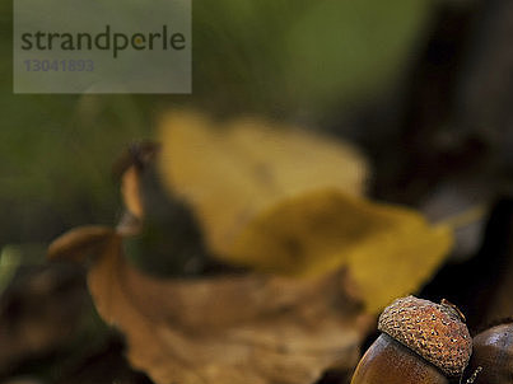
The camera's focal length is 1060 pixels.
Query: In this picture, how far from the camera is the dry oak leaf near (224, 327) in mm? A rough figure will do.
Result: 270 mm
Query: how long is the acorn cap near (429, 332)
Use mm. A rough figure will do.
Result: 17 mm
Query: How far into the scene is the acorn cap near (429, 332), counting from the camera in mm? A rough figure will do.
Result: 183 mm
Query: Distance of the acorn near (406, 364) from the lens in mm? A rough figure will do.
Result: 184 mm
